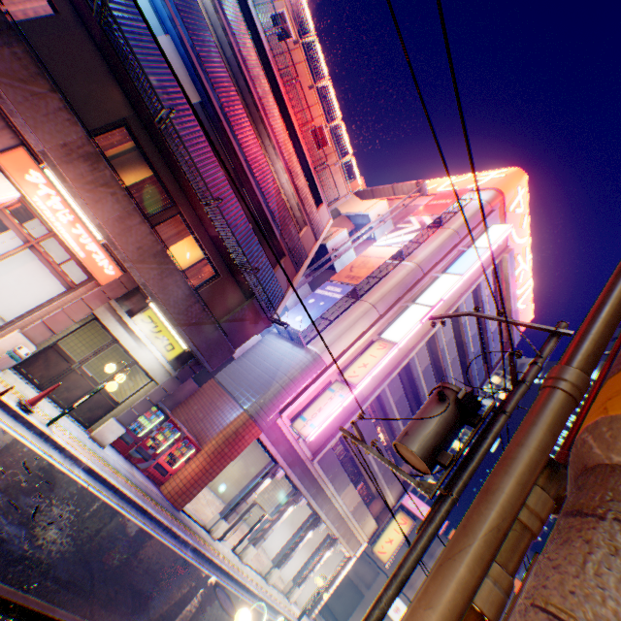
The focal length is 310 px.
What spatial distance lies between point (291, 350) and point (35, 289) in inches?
440

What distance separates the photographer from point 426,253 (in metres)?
20.4

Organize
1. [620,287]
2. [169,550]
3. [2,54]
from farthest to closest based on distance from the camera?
[169,550], [2,54], [620,287]

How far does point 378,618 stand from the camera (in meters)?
4.09

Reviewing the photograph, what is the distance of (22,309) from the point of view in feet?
37.6

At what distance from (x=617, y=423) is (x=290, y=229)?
1528cm

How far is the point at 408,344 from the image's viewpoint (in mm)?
20516

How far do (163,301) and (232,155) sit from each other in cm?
731

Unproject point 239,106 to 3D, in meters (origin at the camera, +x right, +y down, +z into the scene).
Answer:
(-3.04, -8.71, 13.24)

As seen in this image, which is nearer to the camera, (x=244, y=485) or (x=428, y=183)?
(x=244, y=485)

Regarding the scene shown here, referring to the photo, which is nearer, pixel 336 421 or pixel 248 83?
pixel 248 83

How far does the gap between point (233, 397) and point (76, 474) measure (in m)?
7.74

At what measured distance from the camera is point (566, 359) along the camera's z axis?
208 cm

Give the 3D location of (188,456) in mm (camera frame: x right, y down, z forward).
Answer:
(-5249, 6294, 13383)

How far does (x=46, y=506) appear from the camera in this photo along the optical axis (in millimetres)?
6668

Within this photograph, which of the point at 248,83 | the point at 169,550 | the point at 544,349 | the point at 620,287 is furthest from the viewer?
the point at 248,83

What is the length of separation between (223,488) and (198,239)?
19.5 m

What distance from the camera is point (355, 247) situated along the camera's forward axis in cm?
2547

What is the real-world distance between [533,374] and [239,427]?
11.9 meters

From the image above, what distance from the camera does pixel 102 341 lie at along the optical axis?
12.8 meters

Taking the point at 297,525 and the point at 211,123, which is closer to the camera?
the point at 211,123

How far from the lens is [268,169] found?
14625 millimetres

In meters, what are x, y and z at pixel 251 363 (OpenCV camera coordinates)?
(-3.34, 3.01, 17.69)
